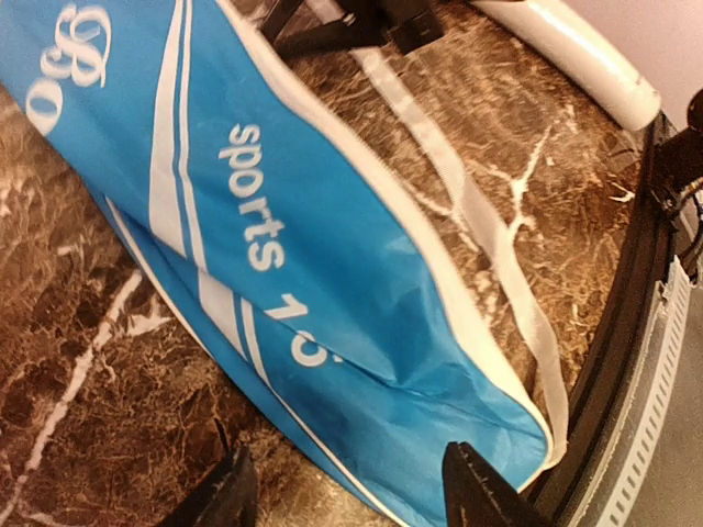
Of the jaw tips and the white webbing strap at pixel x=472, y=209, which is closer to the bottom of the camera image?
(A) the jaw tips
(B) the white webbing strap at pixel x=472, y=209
(A)
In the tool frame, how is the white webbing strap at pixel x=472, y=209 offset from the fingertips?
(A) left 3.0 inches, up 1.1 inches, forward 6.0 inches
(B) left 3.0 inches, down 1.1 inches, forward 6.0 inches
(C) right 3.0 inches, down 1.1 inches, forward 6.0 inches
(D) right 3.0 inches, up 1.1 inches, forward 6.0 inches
(D)
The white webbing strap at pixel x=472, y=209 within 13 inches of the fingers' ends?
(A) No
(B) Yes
(B)
